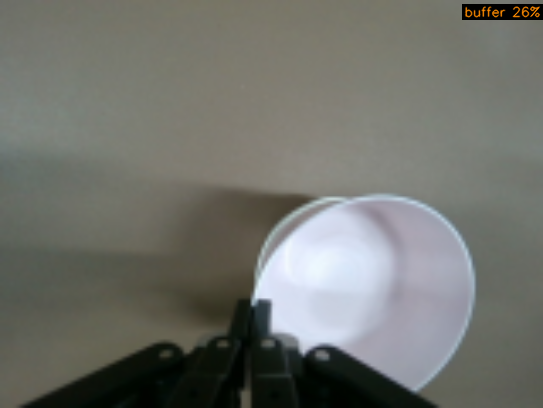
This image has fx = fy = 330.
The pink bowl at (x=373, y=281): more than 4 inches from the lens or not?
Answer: yes
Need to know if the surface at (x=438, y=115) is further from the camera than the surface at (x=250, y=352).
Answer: yes
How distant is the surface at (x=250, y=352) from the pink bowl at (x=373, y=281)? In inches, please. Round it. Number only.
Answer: 5
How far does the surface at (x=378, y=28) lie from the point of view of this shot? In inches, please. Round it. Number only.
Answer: 11
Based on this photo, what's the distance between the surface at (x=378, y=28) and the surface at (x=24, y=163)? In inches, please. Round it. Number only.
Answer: 11
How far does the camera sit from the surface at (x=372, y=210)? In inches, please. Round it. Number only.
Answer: 8
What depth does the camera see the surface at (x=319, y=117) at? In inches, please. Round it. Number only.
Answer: 11
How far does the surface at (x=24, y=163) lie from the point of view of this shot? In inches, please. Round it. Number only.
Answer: 9
